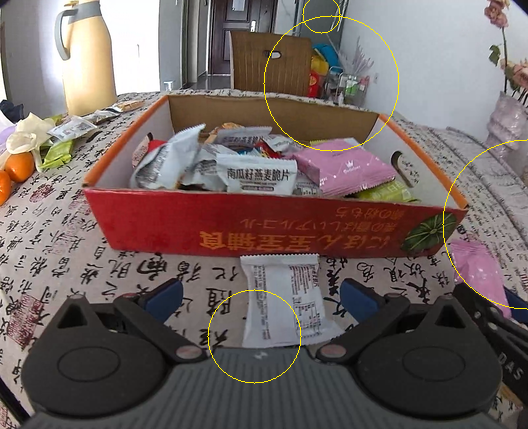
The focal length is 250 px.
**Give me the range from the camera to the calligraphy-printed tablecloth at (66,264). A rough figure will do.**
7 in

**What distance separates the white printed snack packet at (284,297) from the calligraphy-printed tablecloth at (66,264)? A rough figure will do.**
8 in

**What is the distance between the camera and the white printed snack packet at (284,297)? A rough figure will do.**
7 in

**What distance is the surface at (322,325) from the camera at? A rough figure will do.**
6 in

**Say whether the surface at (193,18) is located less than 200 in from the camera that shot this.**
yes

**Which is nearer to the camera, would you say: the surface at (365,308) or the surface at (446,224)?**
the surface at (365,308)

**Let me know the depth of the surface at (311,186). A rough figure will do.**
8 in

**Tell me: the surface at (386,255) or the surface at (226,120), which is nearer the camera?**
the surface at (386,255)

